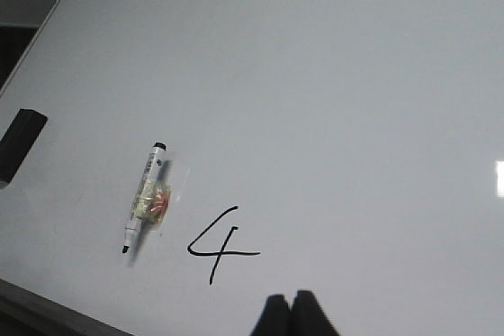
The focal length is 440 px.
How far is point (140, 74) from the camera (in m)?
0.64
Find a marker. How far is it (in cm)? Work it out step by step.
Location: (142, 197)
Endpoints: (125, 252), (161, 143)
Apparent span = √((161 - 125)² + (252 - 143)²) = 115 px
Physical span ≈ 12.8 cm
Distance = focal length · physical span / apparent span = 440 · 12.8 / 115 = 49.0 cm
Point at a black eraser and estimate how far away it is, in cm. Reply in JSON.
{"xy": [29, 122], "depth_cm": 71.0}
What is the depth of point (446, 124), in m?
0.36
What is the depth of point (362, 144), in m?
0.39
